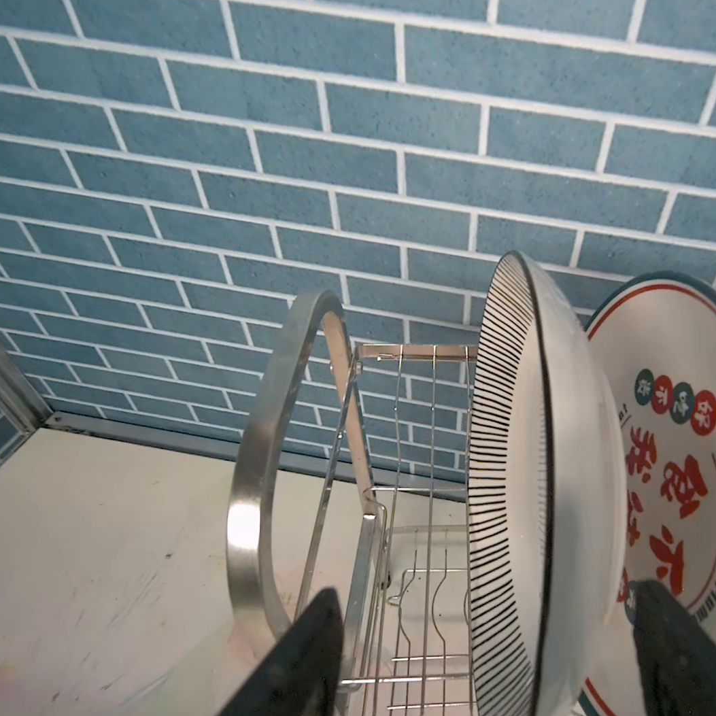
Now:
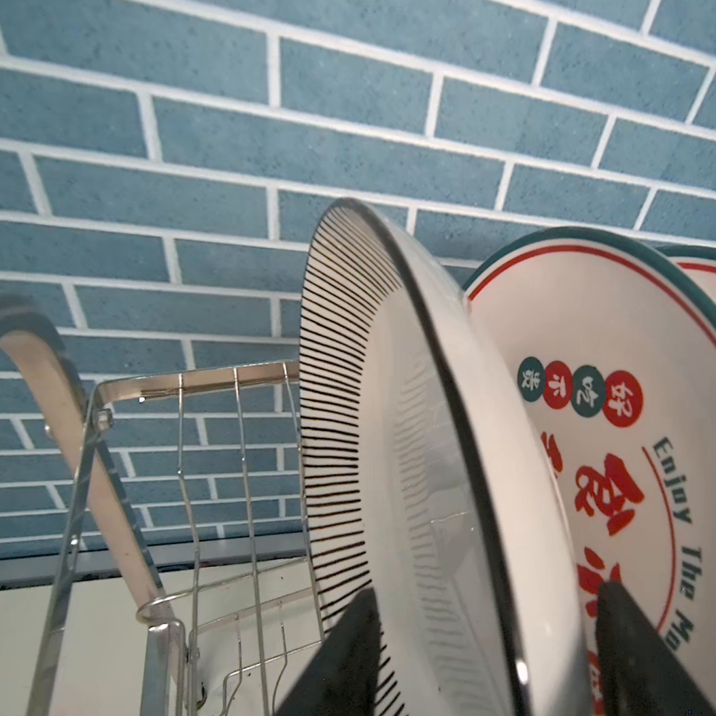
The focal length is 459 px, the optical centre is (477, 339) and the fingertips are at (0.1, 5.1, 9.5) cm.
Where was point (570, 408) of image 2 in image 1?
[668, 415]
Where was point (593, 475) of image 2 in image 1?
[676, 470]
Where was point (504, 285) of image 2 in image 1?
[630, 309]
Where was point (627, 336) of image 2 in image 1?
[706, 365]
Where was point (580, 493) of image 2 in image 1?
[665, 483]
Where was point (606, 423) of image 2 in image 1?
[691, 430]
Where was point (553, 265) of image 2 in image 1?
[661, 300]
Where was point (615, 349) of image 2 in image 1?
[697, 374]
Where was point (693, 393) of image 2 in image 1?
out of view
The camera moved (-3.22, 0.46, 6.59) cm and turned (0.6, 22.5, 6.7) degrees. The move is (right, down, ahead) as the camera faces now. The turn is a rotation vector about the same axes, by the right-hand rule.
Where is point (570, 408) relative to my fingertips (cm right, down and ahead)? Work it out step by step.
In image 1: (668, 415)
Lens distortion: small
Corrected for the turn = (668, 415) rotated by (-0.6, -22.5, -6.7) degrees = (485, 403)
Parallax in x = 485 − 570 = -85 px
Pixels from centre = 485 − 477 = 8 px
Depth = (focal length × move right − pixels from centre × move ahead) / parallax = (459 × (-3.22) − 8 × 6.59) / (-85) = (-1477.98 − 52.72) / (-85) = -1530.7 / (-85) = 18.0 cm
Right of the camera ≈ 3.6 cm
Down from the camera ≈ 2.5 cm
Offset = (right, down, depth) − fingertips = (3.6, 2.5, 18.0) − (0.1, 5.1, 9.5) = (3.5, -2.6, 8.5) cm
Between the fingers? no
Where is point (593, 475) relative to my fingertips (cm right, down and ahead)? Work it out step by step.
In image 1: (676, 470)
Lens distortion: small
Corrected for the turn = (676, 470) rotated by (-0.6, -22.5, -6.7) degrees = (498, 451)
Parallax in x = 498 − 593 = -95 px
Pixels from centre = 498 − 477 = 21 px
Depth = (focal length × move right − pixels from centre × move ahead) / parallax = (459 × (-3.22) − 21 × 6.59) / (-95) = (-1477.98 − 138.39) / (-95) = -1616.37 / (-95) = 17.0 cm
Right of the camera ≈ 4.3 cm
Down from the camera ≈ 4.7 cm
Offset = (right, down, depth) − fingertips = (4.3, 4.7, 17.0) − (0.1, 5.1, 9.5) = (4.2, -0.4, 7.5) cm
Between the fingers? no
